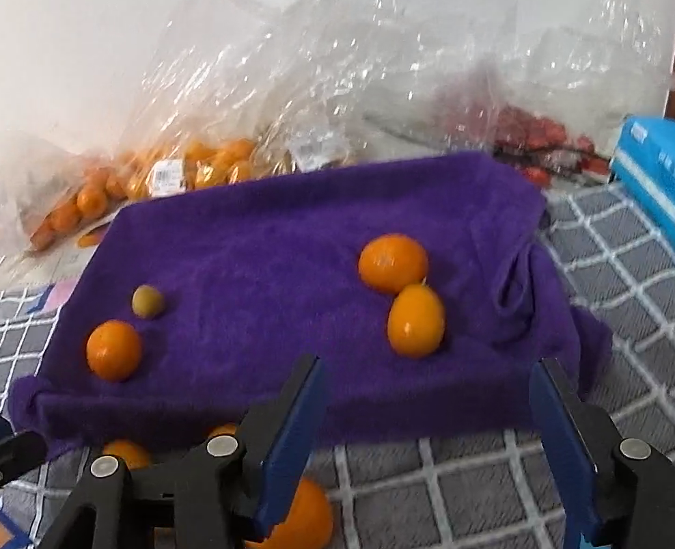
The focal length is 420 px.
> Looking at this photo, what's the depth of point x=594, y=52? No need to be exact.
323 mm
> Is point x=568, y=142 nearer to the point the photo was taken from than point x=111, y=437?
no
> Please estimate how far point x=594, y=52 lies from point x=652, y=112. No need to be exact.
200 mm
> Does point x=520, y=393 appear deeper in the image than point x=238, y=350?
no
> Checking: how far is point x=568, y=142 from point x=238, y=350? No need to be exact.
334 mm
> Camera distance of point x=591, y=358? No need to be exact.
190 mm
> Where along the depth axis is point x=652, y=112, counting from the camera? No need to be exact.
426 mm
